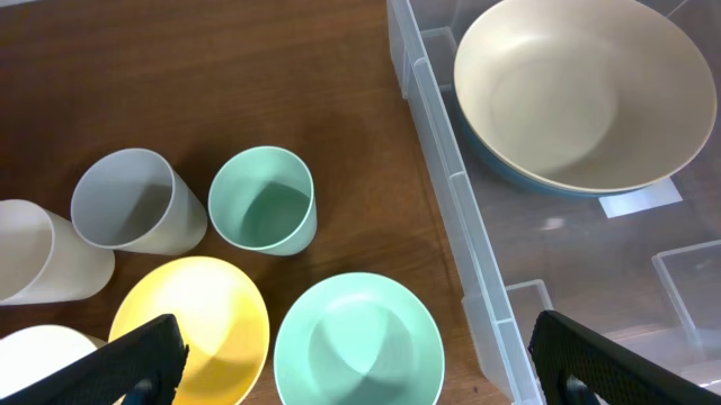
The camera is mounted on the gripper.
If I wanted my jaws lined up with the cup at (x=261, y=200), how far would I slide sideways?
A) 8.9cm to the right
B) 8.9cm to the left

B

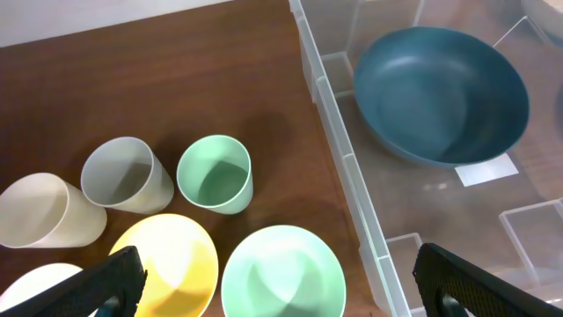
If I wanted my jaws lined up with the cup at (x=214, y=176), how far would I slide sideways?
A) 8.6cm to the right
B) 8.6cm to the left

B

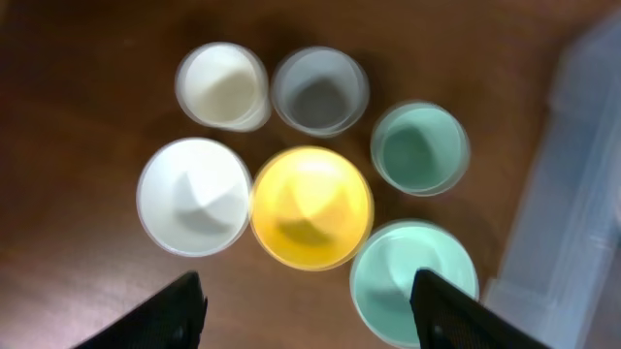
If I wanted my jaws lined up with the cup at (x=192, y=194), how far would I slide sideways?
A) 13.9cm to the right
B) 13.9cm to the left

B

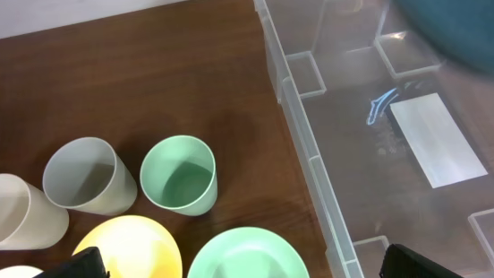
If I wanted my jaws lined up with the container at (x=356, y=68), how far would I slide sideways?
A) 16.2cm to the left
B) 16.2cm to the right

B

